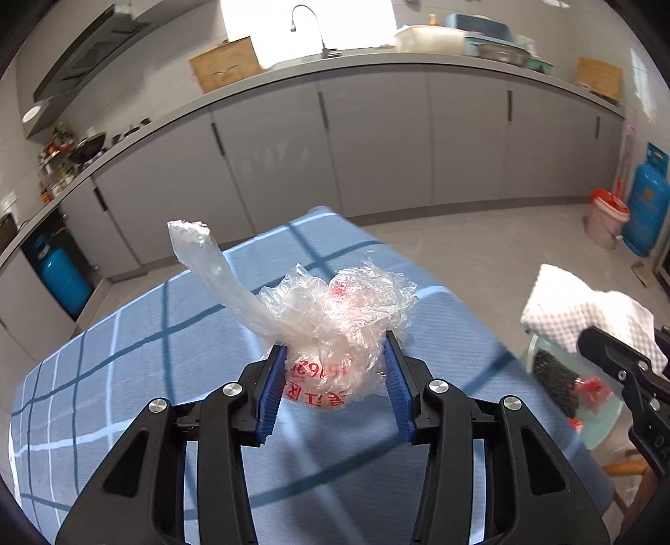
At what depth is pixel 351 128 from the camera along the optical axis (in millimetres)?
872

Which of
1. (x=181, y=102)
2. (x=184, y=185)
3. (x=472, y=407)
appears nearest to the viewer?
(x=472, y=407)

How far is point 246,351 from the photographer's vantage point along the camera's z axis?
0.229 meters

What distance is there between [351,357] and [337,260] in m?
0.207

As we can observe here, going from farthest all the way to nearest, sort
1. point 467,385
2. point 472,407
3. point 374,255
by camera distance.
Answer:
1. point 374,255
2. point 467,385
3. point 472,407

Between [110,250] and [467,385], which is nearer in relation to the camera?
[467,385]

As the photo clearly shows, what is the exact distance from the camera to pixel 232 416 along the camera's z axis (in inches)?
2.59

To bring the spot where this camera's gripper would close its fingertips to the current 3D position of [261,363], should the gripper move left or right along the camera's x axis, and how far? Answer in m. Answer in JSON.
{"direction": "left", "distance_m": 0.027}

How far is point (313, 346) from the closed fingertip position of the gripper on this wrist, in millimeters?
30

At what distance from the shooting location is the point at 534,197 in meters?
1.054

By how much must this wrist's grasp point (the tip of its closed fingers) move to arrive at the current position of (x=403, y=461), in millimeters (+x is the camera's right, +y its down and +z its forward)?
(49, 92, 8)

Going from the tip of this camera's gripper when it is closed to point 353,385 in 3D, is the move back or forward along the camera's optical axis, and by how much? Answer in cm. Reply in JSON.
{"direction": "back", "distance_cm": 3.0}

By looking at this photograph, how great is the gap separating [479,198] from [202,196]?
4.291 feet

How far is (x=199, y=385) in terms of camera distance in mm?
207

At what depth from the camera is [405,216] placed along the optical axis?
1.160 meters

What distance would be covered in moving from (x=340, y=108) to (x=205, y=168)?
601mm

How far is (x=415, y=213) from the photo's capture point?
1147 mm

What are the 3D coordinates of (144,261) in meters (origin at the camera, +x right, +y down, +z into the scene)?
(-1.113, -0.084, 1.243)

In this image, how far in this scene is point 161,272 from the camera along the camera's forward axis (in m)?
1.298

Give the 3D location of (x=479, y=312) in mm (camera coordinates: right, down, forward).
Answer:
(492, 121, 760)

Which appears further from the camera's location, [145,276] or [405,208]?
[145,276]

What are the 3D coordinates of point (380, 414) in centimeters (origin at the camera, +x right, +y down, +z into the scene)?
(3.5, 10.2, 16.8)

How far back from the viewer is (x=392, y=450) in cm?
14.6

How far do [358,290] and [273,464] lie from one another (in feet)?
0.481

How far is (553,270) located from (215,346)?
291 mm

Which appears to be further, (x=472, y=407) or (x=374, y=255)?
(x=374, y=255)

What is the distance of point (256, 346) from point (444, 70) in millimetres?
1089
